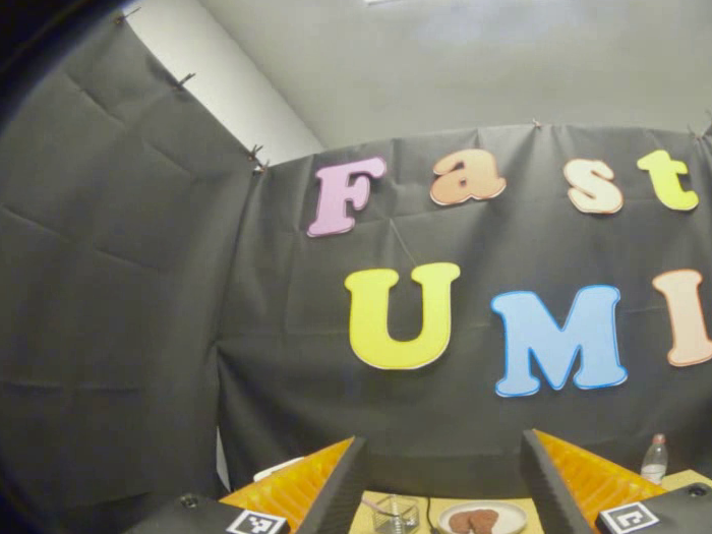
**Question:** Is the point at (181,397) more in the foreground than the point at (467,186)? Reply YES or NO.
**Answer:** YES

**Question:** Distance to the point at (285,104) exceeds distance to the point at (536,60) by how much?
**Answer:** 102.8 centimeters

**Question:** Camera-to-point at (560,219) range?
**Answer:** 84.6 centimeters

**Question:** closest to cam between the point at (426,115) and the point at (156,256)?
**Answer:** the point at (156,256)

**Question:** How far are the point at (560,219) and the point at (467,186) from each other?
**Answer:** 34.6 centimeters

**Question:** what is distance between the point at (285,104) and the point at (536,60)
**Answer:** 223.1 centimeters

